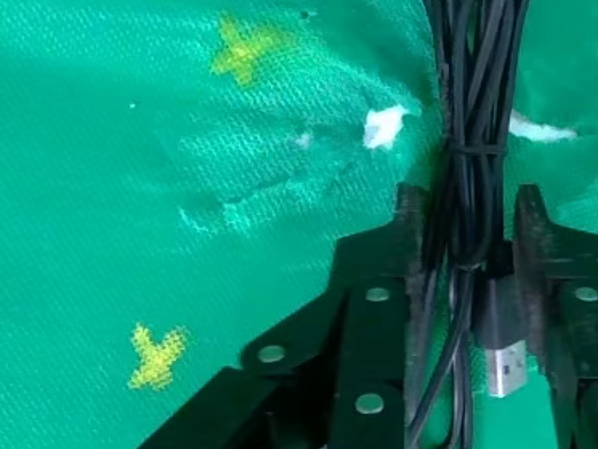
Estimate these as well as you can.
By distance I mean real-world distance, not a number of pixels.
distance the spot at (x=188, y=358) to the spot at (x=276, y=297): 2.4cm
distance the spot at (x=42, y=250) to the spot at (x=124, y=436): 4.5cm
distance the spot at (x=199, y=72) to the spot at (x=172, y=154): 1.9cm
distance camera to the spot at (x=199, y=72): 15.5cm
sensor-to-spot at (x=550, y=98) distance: 16.5cm
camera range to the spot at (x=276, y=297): 16.4cm
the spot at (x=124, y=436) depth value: 16.7cm
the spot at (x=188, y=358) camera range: 16.5cm
